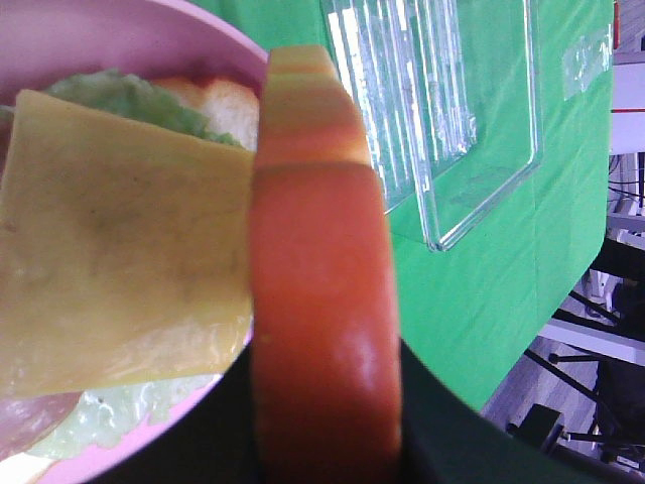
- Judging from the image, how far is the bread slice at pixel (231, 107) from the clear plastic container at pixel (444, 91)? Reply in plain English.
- Roughly 18.8 centimeters in a straight line.
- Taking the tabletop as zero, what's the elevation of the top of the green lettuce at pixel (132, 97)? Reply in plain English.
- Its top is 2.8 centimeters up.
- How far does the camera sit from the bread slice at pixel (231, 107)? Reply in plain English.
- Approximately 17.9 centimeters.
